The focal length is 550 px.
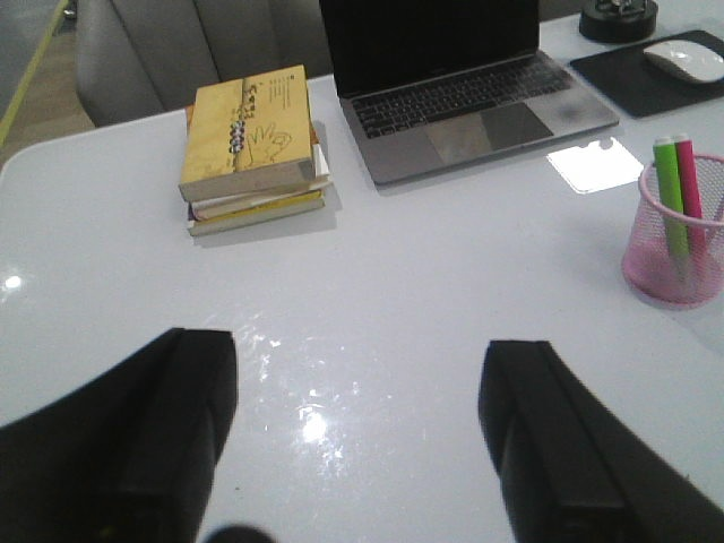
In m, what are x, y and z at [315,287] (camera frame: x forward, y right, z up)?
(0.544, -0.047, -0.041)

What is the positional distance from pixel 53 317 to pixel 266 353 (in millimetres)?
234

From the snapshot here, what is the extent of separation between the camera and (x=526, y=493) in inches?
3.26

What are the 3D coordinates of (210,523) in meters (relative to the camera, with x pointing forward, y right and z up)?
(0.394, -0.107, -0.195)

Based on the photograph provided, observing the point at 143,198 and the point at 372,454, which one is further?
the point at 143,198

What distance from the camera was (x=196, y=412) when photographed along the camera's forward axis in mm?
88

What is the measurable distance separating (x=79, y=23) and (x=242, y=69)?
0.915 feet

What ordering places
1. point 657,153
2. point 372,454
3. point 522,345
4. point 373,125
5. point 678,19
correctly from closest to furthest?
point 522,345 → point 372,454 → point 657,153 → point 373,125 → point 678,19

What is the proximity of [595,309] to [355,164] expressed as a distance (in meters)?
0.328

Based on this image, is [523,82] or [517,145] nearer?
[517,145]

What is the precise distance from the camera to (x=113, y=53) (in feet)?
3.141

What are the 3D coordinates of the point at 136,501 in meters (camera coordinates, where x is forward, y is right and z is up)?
(0.072, -0.029, -0.033)

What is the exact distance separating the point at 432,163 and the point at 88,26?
670 mm

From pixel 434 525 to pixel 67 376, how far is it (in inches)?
13.66

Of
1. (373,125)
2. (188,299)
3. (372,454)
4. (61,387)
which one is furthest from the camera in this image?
(373,125)

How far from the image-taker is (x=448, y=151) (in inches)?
26.05

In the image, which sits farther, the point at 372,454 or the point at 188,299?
the point at 188,299

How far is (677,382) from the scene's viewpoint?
0.428m

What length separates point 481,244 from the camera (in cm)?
55.7

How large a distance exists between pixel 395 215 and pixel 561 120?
0.813ft

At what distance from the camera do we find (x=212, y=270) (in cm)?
57.9

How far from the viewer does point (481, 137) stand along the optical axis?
67.2cm

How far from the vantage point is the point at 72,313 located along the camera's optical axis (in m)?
0.559
